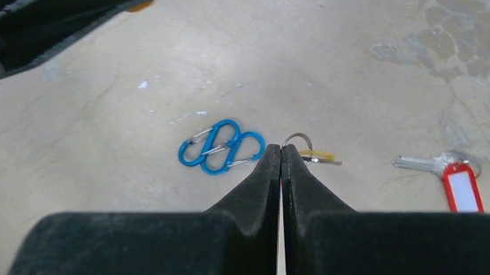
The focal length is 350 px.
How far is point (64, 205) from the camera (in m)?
0.275
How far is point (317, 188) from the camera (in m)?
0.094
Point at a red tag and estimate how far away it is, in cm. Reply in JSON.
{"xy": [459, 179], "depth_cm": 24.8}
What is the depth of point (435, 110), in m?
0.260
